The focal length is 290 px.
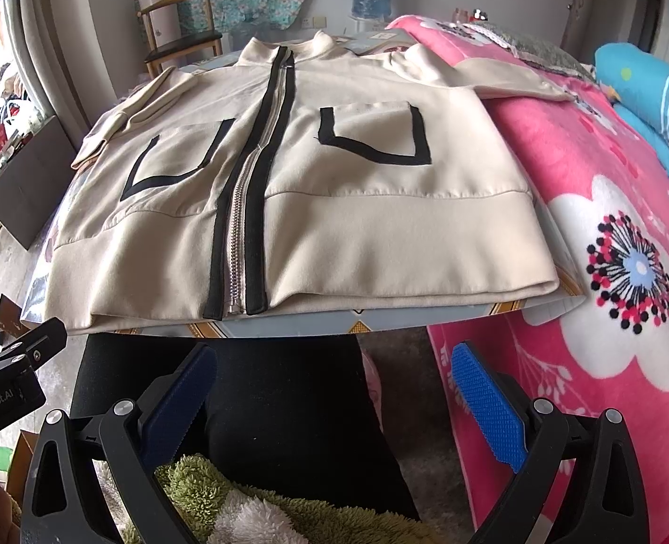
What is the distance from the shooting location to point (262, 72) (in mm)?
375

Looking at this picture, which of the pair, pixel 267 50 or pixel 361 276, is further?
pixel 267 50

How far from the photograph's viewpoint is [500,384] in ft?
0.24

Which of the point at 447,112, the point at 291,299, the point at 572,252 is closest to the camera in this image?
the point at 291,299

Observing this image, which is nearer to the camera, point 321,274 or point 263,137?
point 321,274

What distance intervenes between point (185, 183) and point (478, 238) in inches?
9.79

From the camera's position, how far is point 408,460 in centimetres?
50.7

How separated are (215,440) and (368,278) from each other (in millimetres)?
175

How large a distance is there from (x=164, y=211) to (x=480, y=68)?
0.56 meters

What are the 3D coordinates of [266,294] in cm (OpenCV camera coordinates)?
(-4.5, 1.5, 18.9)

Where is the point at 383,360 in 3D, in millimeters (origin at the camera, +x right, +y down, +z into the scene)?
(110, 200, 627)

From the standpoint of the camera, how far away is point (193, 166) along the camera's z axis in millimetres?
256

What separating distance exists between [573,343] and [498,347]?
14.0 cm

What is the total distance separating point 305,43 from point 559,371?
68.5 centimetres

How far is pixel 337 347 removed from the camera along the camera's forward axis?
9.66 inches

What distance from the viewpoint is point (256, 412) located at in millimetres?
199

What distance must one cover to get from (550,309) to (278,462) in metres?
0.28

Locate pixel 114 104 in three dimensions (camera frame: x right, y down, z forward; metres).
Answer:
(-1.315, -0.986, 1.130)

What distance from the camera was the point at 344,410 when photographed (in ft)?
0.69

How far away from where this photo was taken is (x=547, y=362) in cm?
25.4

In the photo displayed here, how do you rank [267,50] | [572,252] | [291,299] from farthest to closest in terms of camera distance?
[267,50] > [572,252] > [291,299]

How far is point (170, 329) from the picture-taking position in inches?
7.56
